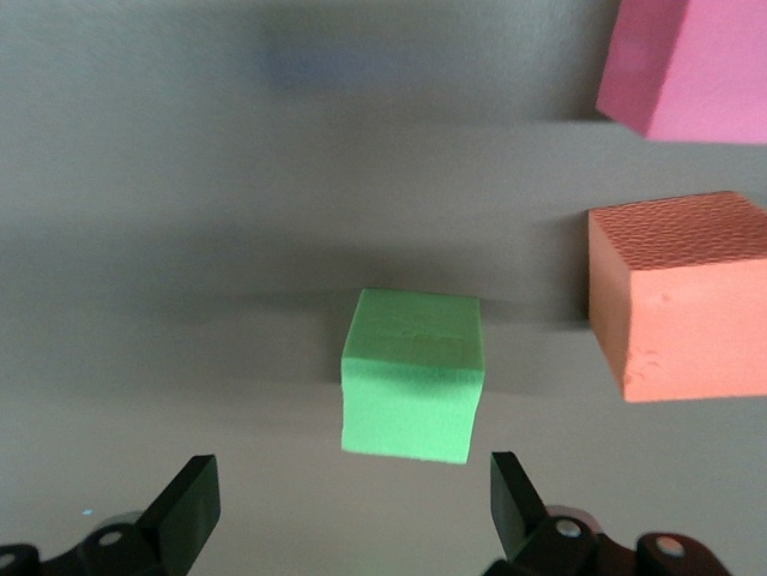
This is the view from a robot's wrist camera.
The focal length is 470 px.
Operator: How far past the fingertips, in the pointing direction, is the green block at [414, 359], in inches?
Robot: It's 1.4 in.
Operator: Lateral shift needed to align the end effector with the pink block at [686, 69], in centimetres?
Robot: It's 9.3 cm right.
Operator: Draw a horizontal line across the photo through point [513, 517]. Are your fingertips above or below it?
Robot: The fingertips appear above point [513, 517] in the photo.
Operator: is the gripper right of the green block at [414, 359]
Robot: No
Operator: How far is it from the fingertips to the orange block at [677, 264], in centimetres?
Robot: About 13.2 cm from the orange block at [677, 264].
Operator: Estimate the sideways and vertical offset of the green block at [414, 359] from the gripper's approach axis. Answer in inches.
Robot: Shift 0.9 in right and 1.1 in up.
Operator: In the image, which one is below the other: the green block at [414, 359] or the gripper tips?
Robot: In the image, the gripper tips are below the green block at [414, 359].
